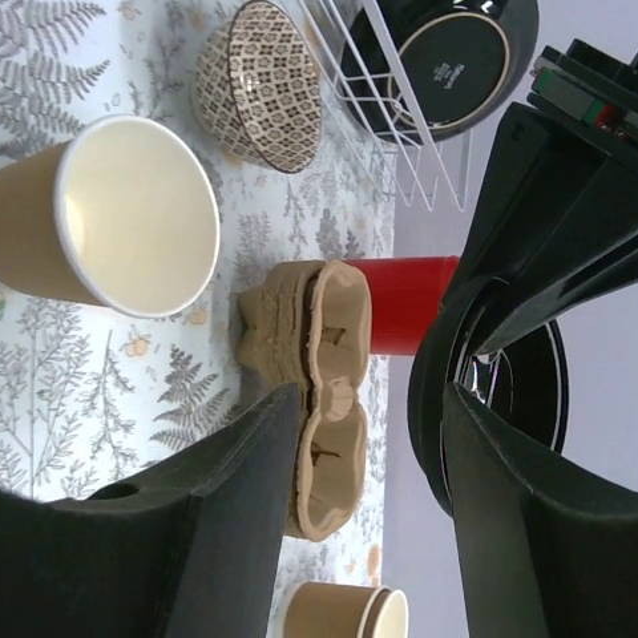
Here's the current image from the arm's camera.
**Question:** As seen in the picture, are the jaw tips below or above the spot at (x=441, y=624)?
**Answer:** above

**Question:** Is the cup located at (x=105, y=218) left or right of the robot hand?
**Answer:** left

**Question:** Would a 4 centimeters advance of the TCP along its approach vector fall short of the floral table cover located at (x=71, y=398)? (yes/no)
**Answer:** yes

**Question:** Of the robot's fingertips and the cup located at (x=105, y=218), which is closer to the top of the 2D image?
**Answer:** the cup located at (x=105, y=218)

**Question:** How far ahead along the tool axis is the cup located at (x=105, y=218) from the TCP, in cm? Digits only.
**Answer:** 14.4

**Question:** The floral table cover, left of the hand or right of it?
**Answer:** left

